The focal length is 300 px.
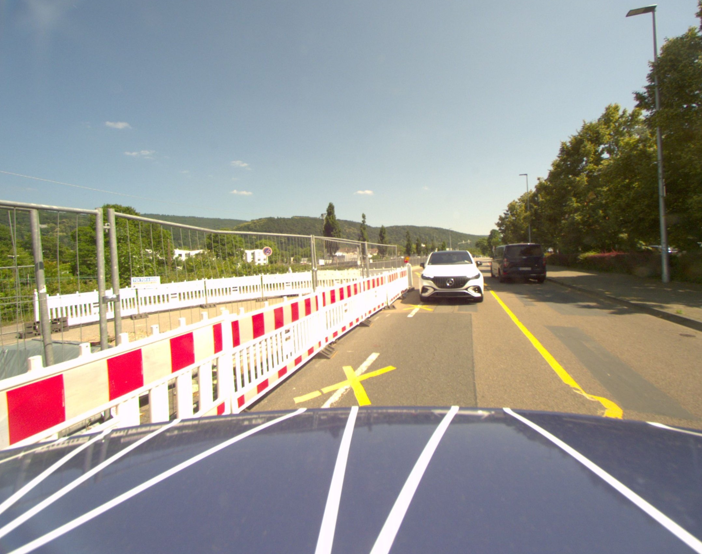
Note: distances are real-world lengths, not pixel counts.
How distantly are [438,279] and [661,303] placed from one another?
5976 mm

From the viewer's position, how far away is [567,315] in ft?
25.0

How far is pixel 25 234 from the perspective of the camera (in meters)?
1.82

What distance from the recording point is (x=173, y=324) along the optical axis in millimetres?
9346

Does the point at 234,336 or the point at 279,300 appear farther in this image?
the point at 279,300

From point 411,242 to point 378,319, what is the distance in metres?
43.2

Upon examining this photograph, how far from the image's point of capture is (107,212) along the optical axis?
261ft

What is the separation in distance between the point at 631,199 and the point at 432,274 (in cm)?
962

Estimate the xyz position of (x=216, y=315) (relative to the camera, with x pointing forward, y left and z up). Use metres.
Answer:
(10.25, 4.57, -1.29)

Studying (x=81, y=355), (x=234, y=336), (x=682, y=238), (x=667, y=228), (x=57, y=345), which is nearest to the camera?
(x=81, y=355)

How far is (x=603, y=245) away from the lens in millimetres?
21177

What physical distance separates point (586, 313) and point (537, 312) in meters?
1.17

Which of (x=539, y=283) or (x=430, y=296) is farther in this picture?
(x=539, y=283)

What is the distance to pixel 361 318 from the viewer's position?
22.2 ft

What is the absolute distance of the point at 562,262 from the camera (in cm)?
2288

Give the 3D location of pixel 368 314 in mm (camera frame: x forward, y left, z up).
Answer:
(7288, -437, -893)

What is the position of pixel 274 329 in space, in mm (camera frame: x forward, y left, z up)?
(3598, 918, -615)

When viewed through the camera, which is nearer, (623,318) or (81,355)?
(81,355)

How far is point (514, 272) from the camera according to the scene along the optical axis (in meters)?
13.3

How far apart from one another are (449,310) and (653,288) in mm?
7894

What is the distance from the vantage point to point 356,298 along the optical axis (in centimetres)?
672

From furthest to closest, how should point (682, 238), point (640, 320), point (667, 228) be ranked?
1. point (667, 228)
2. point (682, 238)
3. point (640, 320)

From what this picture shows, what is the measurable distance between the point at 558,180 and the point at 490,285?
14358mm
